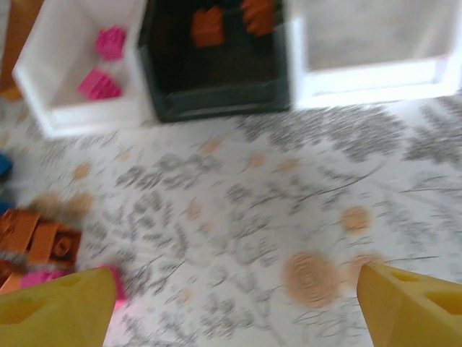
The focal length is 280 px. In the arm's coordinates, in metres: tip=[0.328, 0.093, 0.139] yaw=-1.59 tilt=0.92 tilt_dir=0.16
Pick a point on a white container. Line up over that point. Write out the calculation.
White container: pixel (58, 56)
Where the gripper would land: (275, 298)
Error right in the image ≈ -0.198 m
Error up in the image ≈ 0.231 m
Image right, in the arm's axes = (cos(yaw), sin(yaw)) = (cos(-1.59), sin(-1.59)) = (-0.019, -1.000)
Image up, in the arm's axes = (-sin(yaw), cos(yaw)) = (1.000, -0.019)
Move = error right · image right + error up · image up = -0.198 · (-0.019, -1.000) + 0.231 · (1.000, -0.019) = (0.235, 0.194) m
Goal = tip + move = (0.328, 0.093) + (0.235, 0.194) = (0.563, 0.287) m
Length of the move = √(0.235² + 0.194²) = 0.305 m
Lined up already (within 0.02 m)? 0.305 ≥ 0.02, so no
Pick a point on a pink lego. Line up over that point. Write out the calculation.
Pink lego: pixel (111, 39)
Where the gripper would land: (275, 298)
Error right in the image ≈ -0.165 m
Error up in the image ≈ 0.281 m
Image right, in the arm's axes = (cos(yaw), sin(yaw)) = (cos(-1.59), sin(-1.59)) = (-0.019, -1.000)
Image up, in the arm's axes = (-sin(yaw), cos(yaw)) = (1.000, -0.019)
Move = error right · image right + error up · image up = -0.165 · (-0.019, -1.000) + 0.281 · (1.000, -0.019) = (0.284, 0.160) m
Goal = tip + move = (0.328, 0.093) + (0.284, 0.160) = (0.612, 0.253) m
Length of the move = √(0.284² + 0.160²) = 0.326 m
Lined up already (within 0.02 m)? 0.326 ≥ 0.02, so no
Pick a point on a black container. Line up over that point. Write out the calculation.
Black container: pixel (233, 64)
Where the gripper would land: (275, 298)
Error right in the image ≈ -0.024 m
Error up in the image ≈ 0.225 m
Image right, in the arm's axes = (cos(yaw), sin(yaw)) = (cos(-1.59), sin(-1.59)) = (-0.019, -1.000)
Image up, in the arm's axes = (-sin(yaw), cos(yaw)) = (1.000, -0.019)
Move = error right · image right + error up · image up = -0.024 · (-0.019, -1.000) + 0.225 · (1.000, -0.019) = (0.225, 0.020) m
Goal = tip + move = (0.328, 0.093) + (0.225, 0.020) = (0.553, 0.113) m
Length of the move = √(0.225² + 0.020²) = 0.226 m
Lined up already (within 0.02 m)? 0.226 ≥ 0.02, so no
